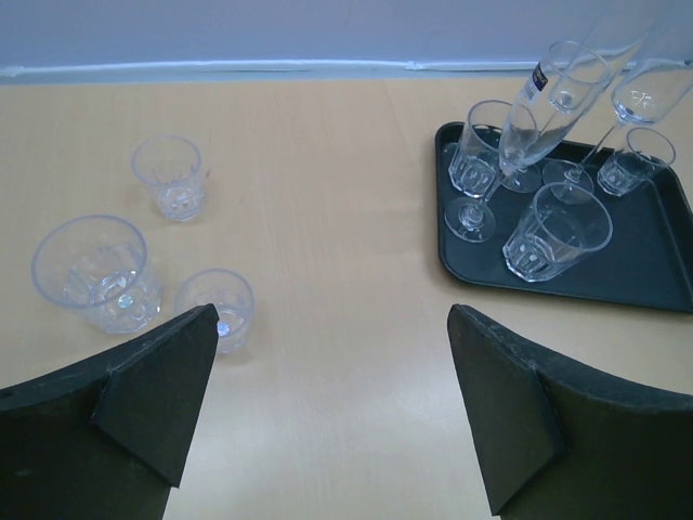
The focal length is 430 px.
Question: Does the distance from the fingertips to the small tumbler at pixel x=167, y=161, in a straight line, come to more than 20 centimeters? Yes or no?
Answer: Yes

Question: What camera-frame translation would place the small tumbler at pixel x=167, y=161 exactly where the short tumbler at pixel x=92, y=270 is (left/right, up/down, forward/back)? Answer in cm.
Answer: Left 5.5 centimeters / down 11.4 centimeters / back 4.1 centimeters

